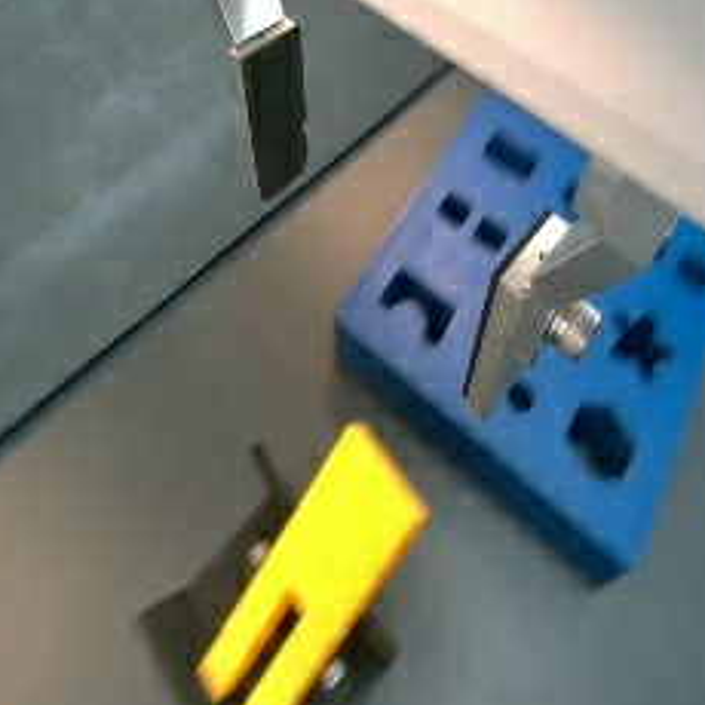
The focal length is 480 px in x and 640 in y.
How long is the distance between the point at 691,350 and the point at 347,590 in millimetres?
273

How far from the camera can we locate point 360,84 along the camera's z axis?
1.550ft

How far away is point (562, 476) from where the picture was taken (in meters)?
0.30

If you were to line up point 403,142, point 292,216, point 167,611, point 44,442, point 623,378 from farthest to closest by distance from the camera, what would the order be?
point 403,142 → point 292,216 → point 44,442 → point 623,378 → point 167,611

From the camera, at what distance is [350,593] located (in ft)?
0.80

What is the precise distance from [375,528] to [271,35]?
0.578ft

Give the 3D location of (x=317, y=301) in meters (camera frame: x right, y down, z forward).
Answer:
(-0.030, -0.033, 0.413)

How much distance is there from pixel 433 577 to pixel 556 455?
0.10 meters

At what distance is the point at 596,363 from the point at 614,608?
12.5 centimetres

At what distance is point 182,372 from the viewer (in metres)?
0.39

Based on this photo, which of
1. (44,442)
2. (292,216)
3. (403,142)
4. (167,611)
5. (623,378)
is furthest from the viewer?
(403,142)

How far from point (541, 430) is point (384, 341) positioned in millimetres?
114

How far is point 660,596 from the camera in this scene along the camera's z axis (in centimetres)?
32.2

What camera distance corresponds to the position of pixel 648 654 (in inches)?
12.17

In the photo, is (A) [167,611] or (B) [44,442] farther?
(B) [44,442]

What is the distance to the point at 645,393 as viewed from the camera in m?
0.32

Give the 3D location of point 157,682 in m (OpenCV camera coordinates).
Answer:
(-0.127, 0.161, 0.306)

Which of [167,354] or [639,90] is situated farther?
[167,354]

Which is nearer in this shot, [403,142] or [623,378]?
[623,378]

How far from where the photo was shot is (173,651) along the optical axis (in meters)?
0.28

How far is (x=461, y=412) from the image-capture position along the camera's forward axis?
1.049 ft

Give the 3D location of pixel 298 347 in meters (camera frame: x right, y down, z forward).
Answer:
(-0.045, -0.003, 0.397)

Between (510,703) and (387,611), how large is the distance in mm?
87
